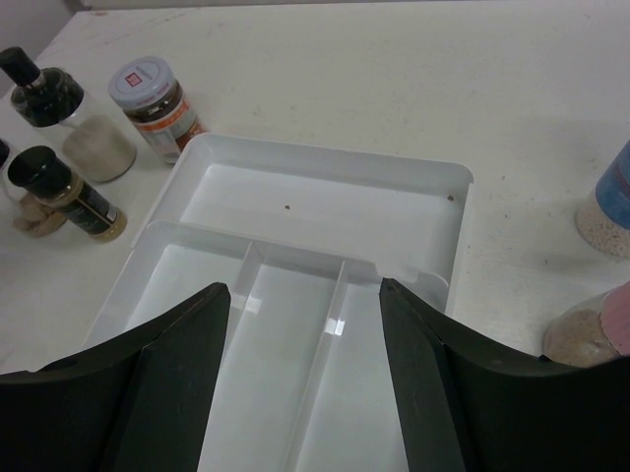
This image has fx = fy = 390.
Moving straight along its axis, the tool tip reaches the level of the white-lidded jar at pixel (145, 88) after 9.8 inches.
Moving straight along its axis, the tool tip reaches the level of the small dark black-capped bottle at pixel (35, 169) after 6.4 inches.
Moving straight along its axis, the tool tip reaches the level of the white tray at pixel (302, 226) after 6.2 inches.
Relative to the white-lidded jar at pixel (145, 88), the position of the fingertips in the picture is lower.
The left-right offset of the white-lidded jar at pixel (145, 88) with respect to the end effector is 5.9 inches to the left.
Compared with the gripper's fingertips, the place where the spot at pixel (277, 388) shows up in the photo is lower.
